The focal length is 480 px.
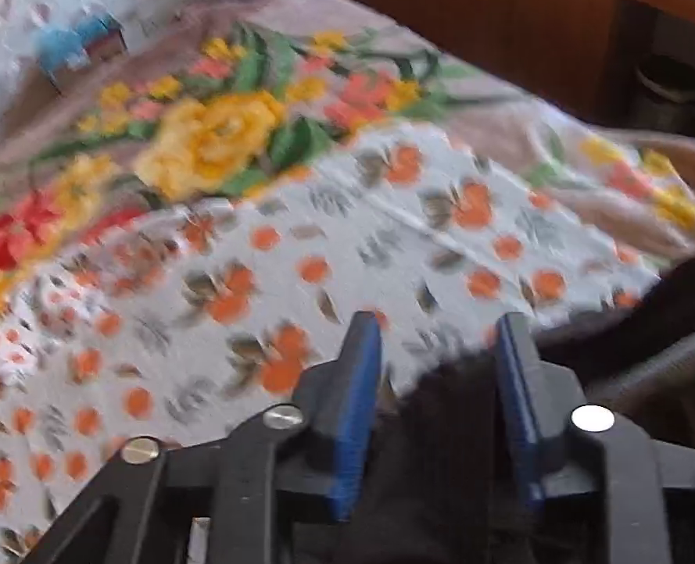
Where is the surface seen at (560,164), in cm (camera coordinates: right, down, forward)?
(32.2, -17.6, 66.8)

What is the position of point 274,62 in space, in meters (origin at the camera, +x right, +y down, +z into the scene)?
(-0.170, -0.454, 0.945)

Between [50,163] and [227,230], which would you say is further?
[50,163]

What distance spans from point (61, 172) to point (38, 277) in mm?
345

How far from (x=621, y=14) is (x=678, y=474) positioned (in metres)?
1.283

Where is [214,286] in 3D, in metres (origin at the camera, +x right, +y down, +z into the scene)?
(-0.090, 0.005, 0.320)

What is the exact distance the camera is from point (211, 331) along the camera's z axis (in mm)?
301

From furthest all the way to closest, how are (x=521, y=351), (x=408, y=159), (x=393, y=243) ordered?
(x=408, y=159) → (x=393, y=243) → (x=521, y=351)

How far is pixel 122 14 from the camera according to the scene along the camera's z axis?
57.99 inches

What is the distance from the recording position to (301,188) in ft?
1.171

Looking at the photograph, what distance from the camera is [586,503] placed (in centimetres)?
6.2

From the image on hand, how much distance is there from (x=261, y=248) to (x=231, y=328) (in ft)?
0.207

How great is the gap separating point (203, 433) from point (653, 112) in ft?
4.676

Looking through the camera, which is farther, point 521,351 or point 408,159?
point 408,159

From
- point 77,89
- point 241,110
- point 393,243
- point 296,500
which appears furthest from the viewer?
point 77,89

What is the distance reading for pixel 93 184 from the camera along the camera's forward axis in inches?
32.44

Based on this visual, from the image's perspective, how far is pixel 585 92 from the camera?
1151mm

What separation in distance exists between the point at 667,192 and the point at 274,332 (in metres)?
0.615

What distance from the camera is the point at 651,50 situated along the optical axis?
1.162m

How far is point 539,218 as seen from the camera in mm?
305

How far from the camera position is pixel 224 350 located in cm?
29.2

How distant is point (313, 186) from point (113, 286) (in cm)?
41.5

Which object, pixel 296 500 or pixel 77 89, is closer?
pixel 296 500
